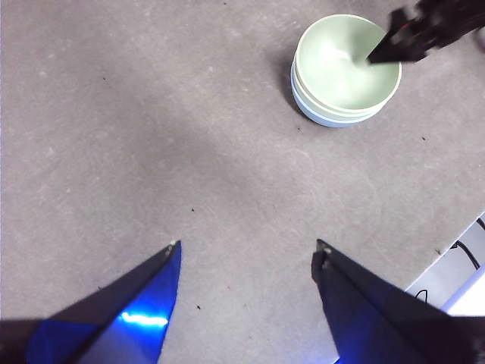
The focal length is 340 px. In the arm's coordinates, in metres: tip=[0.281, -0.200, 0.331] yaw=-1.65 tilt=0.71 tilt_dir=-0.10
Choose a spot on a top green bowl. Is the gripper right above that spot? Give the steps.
Top green bowl: pixel (336, 72)
Spot straight below the gripper: (245, 291)
Error right in the picture ≈ 0.135 m
Error up in the picture ≈ 0.305 m
Picture right, in the arm's axes = (cos(yaw), sin(yaw)) = (cos(-1.65), sin(-1.65)) = (-0.079, -0.997)
Picture up, in the arm's axes = (-sin(yaw), cos(yaw)) = (0.997, -0.079)
Move = error right × picture right + error up × picture up = 0.135 × (-0.079, -0.997) + 0.305 × (0.997, -0.079) = (0.293, -0.159) m
New position = tip + move = (0.281, -0.200) + (0.293, -0.159) = (0.574, -0.359) m
Length of the move = √(0.293² + (-0.159)²) = 0.333 m
Lined up (within 0.02 m)? 0.333 ≥ 0.02, so no
